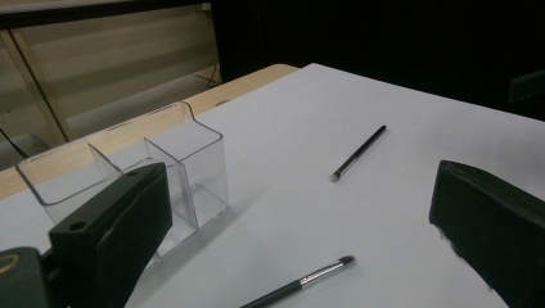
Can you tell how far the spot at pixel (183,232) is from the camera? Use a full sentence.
The estimated depth of the spot at pixel (183,232) from the camera is 24.3 cm.
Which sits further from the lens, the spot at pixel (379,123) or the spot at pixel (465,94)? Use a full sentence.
Measured from the camera, the farther of the spot at pixel (465,94) and the spot at pixel (379,123) is the spot at pixel (465,94).
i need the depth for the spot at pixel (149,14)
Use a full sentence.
The camera's distance to the spot at pixel (149,14) comes out to 139.7 cm.
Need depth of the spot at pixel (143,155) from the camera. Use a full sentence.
The distance from the camera to the spot at pixel (143,155) is 24.6 cm.
